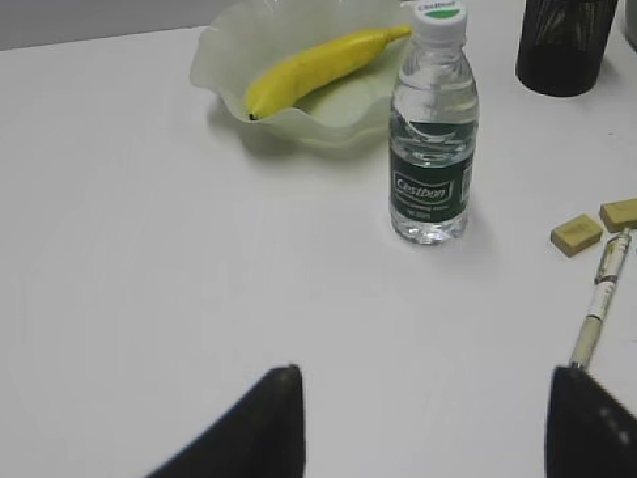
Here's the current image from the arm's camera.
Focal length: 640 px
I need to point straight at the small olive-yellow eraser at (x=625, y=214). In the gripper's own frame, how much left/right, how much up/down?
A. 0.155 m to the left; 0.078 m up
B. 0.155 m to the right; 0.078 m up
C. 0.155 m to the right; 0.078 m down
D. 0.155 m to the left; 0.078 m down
C

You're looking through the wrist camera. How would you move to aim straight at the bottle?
0.010 m to the right; 0.004 m up.

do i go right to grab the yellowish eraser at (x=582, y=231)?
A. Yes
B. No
A

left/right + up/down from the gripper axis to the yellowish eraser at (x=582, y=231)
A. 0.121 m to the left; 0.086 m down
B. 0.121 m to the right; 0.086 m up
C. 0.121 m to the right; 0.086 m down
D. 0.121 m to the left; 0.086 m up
C

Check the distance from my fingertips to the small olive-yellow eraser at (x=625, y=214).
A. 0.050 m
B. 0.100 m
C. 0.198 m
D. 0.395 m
D

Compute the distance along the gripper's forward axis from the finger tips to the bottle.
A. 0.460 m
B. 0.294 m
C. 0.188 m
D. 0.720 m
B

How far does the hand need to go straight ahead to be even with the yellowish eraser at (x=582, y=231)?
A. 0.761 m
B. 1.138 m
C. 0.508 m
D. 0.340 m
D

